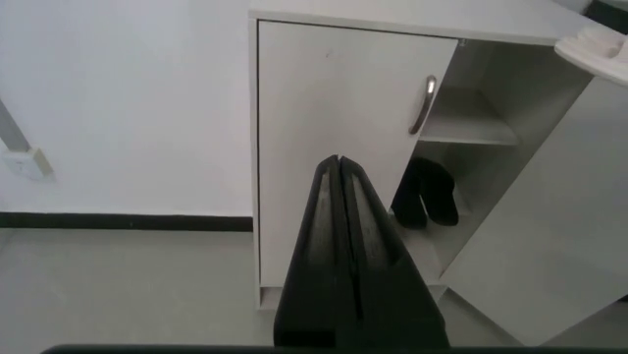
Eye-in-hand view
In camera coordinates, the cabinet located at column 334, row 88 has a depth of 397 mm.
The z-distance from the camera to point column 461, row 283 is 776 mm.
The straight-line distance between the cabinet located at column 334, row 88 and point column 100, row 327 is 815 mm.
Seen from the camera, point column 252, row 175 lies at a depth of 471 mm.
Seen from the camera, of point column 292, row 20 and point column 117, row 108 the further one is point column 117, row 108.
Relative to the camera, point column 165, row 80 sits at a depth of 665 mm.
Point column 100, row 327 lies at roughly 779 mm from the camera.
